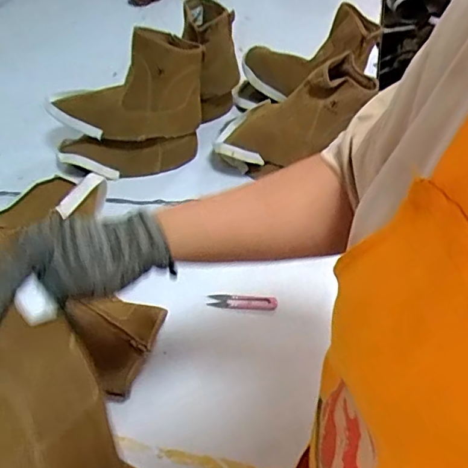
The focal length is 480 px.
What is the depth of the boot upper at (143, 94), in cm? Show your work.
Edge pixels: (46, 103), (200, 102)
Physical size ≈ 27.2 cm
Size in the image = √((200 − 46)² + (103 − 102)²) = 154 px
Distance = focal length × physical size / size in the image = 480 × 27.2 / 154 = 84.8 cm
